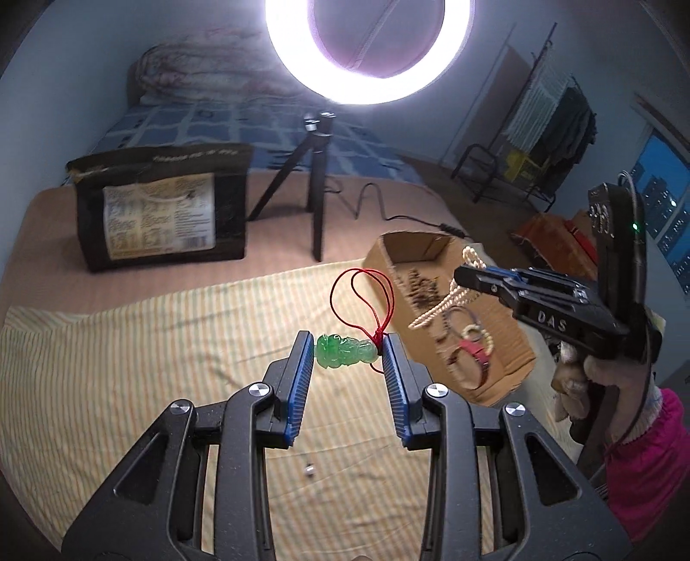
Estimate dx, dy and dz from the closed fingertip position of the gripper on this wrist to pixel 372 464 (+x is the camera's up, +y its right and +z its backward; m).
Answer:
(-0.155, 0.027, -0.082)

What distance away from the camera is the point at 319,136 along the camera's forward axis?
0.954 ft

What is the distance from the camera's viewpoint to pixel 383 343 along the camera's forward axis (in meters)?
0.115

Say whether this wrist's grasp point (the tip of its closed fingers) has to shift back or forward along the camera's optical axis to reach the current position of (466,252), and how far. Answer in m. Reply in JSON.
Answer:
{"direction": "forward", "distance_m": 0.092}

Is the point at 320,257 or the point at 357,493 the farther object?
the point at 320,257

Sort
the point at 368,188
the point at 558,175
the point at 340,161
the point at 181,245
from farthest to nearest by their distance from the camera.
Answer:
the point at 558,175
the point at 340,161
the point at 368,188
the point at 181,245

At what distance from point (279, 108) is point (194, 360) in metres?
0.978

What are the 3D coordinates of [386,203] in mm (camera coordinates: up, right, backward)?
(149, 88, -558)

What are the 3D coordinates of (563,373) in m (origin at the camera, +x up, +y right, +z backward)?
(-0.069, 0.149, -0.126)

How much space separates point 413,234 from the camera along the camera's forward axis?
0.389 m

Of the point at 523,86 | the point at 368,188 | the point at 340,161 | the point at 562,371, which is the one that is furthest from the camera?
the point at 523,86

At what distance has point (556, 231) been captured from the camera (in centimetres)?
126.2

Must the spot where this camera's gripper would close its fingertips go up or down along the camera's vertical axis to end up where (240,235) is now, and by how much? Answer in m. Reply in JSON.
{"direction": "up", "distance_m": 0.083}

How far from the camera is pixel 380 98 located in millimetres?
275

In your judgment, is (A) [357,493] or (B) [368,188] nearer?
(A) [357,493]

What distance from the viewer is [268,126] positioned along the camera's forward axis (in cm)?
70.9

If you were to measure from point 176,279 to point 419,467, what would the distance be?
0.354 m

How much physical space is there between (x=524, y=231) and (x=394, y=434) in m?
1.731

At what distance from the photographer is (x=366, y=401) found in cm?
25.9

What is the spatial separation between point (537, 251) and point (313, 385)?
174.1 cm

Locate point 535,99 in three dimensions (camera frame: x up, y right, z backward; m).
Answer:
(1.262, 1.382, -1.248)

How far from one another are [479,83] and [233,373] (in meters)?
2.313

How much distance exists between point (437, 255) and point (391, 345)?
1.245ft

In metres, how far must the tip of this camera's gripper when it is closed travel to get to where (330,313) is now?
0.192

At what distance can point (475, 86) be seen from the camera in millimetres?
1498

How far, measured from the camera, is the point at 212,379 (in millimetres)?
220

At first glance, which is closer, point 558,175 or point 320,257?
point 320,257
